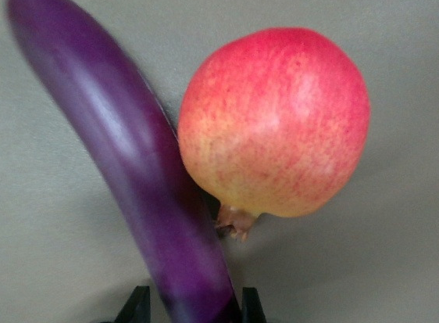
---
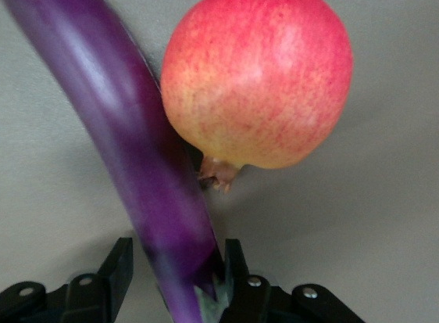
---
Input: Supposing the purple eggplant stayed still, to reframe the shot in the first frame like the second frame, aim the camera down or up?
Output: Down.
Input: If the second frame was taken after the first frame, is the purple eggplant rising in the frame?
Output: Yes.
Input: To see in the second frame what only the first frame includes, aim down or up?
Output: Up.
